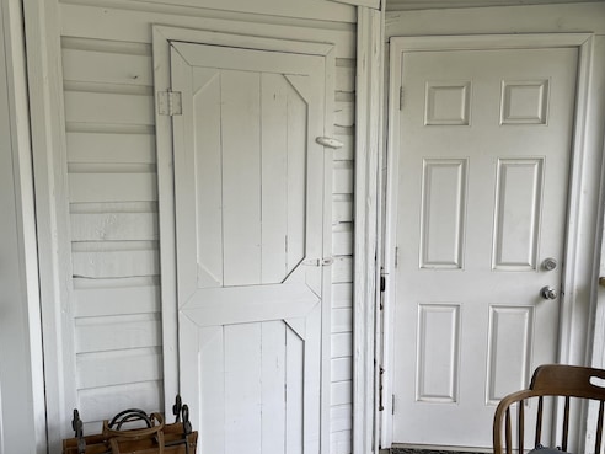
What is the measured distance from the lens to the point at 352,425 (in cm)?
234

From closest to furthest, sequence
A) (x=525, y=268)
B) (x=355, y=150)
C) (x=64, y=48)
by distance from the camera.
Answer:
1. (x=64, y=48)
2. (x=355, y=150)
3. (x=525, y=268)

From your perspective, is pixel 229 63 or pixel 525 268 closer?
pixel 229 63

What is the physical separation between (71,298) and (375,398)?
133 cm

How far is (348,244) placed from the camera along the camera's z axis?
2284 millimetres

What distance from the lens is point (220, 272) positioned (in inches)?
80.5

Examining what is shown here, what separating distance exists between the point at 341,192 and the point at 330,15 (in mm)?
692

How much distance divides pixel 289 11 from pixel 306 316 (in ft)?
3.89

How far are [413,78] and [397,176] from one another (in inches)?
18.5

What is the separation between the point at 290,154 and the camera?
2.14m

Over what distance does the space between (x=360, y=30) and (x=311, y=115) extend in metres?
0.40

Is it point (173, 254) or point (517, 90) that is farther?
point (517, 90)

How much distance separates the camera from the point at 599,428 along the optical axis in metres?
1.74

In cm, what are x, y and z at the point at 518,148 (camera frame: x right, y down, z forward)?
(103, -37, 263)

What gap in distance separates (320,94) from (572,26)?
128 cm

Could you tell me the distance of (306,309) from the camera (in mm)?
2202

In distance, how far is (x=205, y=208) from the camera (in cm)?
201

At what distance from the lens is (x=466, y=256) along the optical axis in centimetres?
270

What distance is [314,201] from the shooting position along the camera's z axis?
2.18m

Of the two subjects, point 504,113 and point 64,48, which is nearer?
point 64,48

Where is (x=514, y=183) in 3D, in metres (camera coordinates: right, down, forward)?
(1.02, -0.21, 2.65)

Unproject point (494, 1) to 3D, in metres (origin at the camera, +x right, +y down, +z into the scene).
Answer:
(0.89, -1.04, 2.58)

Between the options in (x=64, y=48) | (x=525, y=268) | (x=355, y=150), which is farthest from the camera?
(x=525, y=268)
